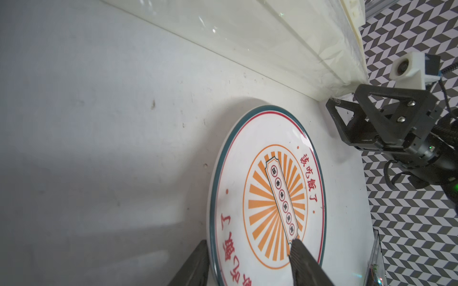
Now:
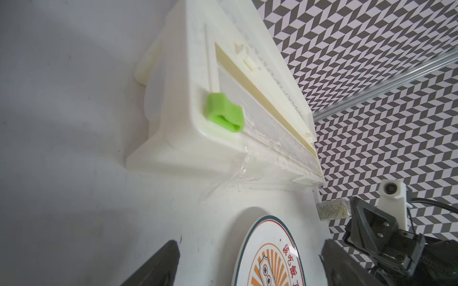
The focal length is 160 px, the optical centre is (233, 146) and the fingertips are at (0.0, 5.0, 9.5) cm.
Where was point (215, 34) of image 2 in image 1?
out of view
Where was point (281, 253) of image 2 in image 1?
[298, 162]
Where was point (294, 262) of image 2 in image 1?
[313, 175]
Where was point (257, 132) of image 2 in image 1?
out of view
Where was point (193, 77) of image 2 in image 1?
out of view
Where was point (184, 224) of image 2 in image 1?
[160, 89]
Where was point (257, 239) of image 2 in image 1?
[264, 135]
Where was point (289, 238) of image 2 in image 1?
[308, 146]
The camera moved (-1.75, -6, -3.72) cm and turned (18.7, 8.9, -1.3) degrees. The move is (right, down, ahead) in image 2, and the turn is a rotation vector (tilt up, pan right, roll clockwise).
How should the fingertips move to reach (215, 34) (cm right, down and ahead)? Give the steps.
Same point in image 1: out of view, so can't triangulate
Depth ≈ 11.8 cm
Right of the camera ≈ -1.4 cm
Down from the camera ≈ -7.7 cm
From the fingertips = (right, down, depth) - fingertips = (-1.4, -7.7, 11.8) - (0.0, 5.0, 9.5) = (-1.4, -12.7, 2.3) cm
Between the fingers? no
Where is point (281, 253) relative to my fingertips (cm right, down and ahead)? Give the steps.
Same point in image 1: (298, 162)
Lens distortion: small, but non-square pixels can throw off triangulation
Depth ≈ 25.1 cm
Right of the camera ≈ 7.4 cm
Down from the camera ≈ 15.7 cm
From the fingertips = (right, down, depth) - fingertips = (7.4, 15.7, 25.1) - (0.0, 5.0, 9.5) = (7.4, 10.7, 15.6) cm
Between the fingers? no
